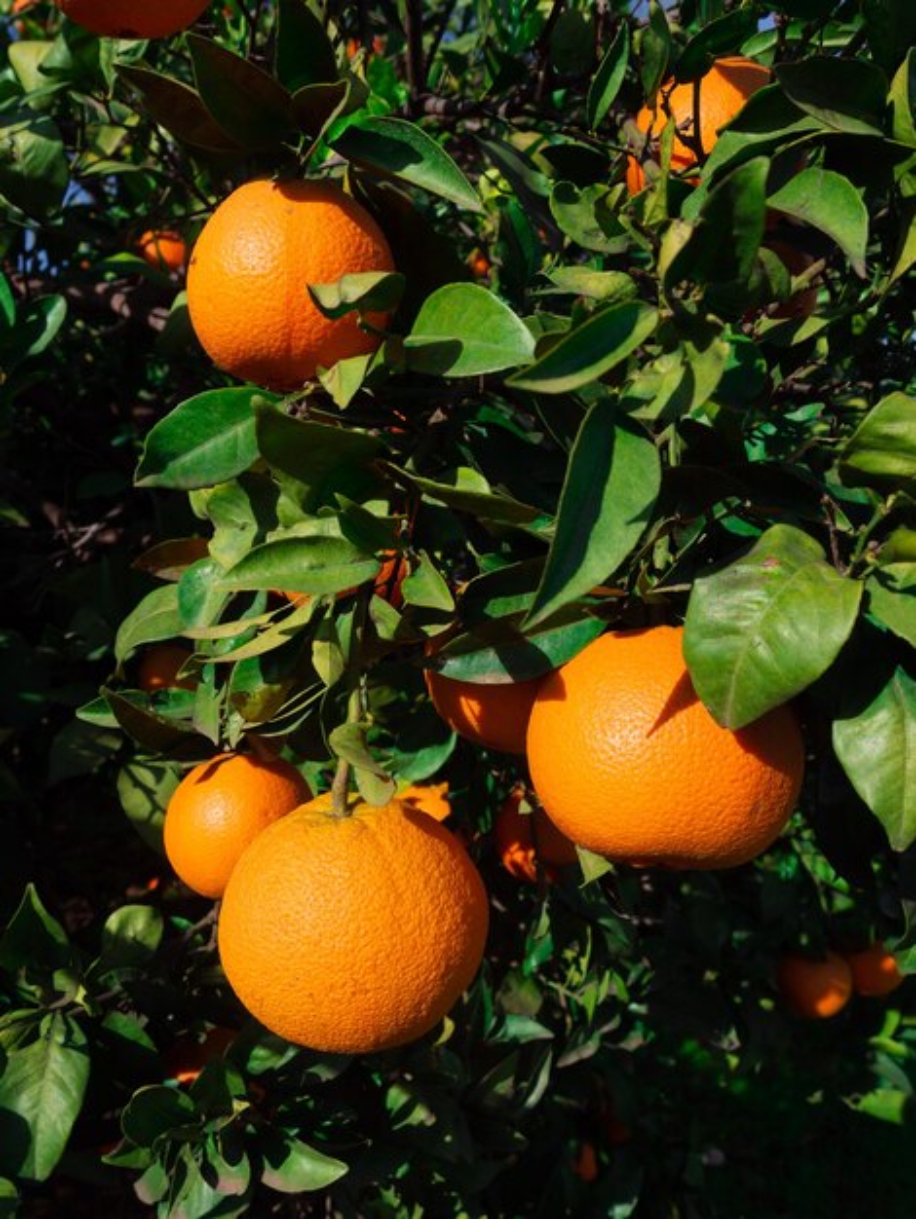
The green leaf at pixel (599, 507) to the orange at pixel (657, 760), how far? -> About 0.094 m.
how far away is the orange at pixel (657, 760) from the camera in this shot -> I'd estimate 0.522 m.
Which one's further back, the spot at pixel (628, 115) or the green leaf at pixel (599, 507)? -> The spot at pixel (628, 115) is the farther one.
